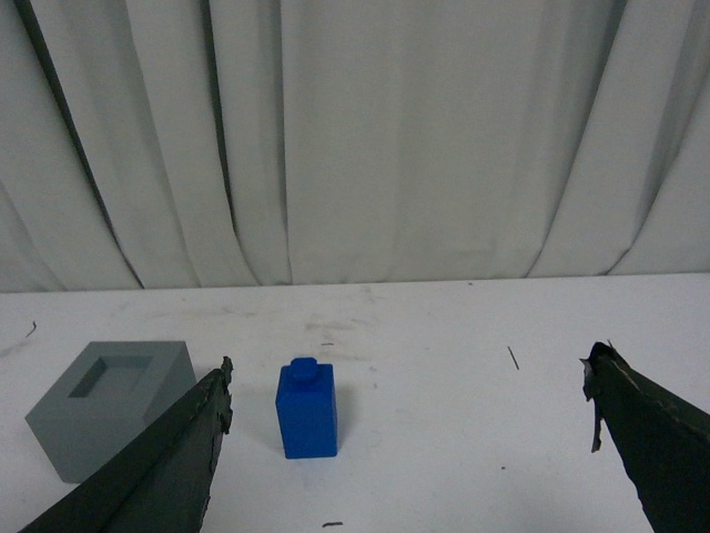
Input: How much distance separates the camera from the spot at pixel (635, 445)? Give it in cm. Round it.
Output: 9
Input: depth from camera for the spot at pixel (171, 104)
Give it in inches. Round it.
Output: 18
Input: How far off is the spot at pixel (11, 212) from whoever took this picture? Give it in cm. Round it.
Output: 55
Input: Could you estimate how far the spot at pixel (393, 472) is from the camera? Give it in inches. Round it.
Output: 15
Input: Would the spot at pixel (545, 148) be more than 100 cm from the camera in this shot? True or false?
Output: false
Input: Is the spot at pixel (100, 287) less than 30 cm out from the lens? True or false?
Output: false
